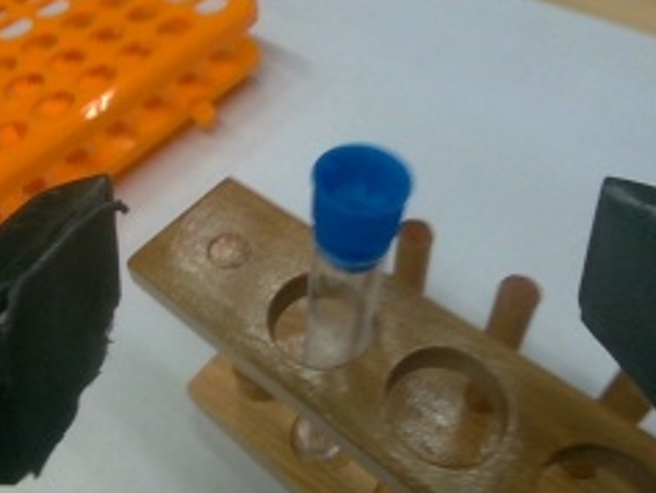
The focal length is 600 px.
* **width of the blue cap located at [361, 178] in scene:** 0.014 meters
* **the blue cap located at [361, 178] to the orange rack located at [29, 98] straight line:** 0.193 meters
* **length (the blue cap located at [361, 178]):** 0.021 meters
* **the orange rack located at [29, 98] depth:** 0.248 meters
